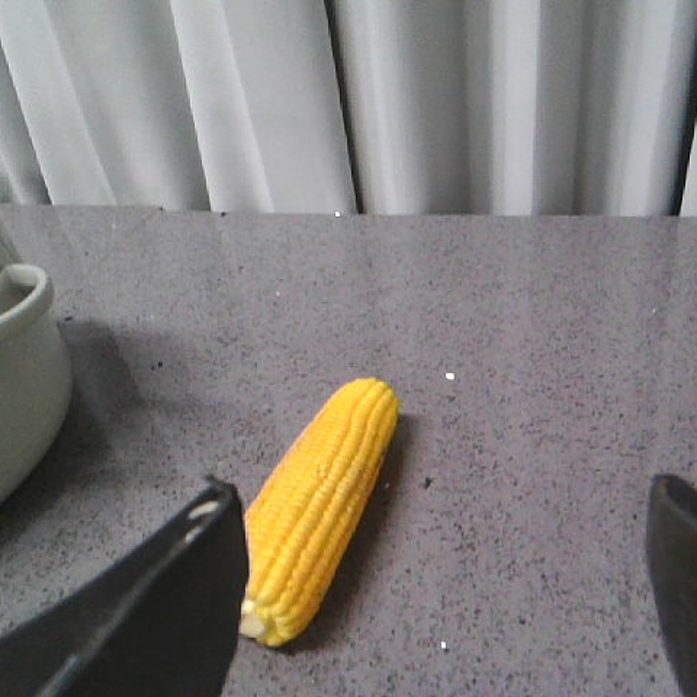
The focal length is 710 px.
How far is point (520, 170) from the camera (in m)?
0.67
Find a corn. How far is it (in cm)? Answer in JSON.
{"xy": [304, 514], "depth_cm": 32.3}
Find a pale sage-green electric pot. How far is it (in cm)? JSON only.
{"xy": [21, 355], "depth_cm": 38.0}
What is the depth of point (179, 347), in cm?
51.8
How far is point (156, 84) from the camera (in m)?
0.67
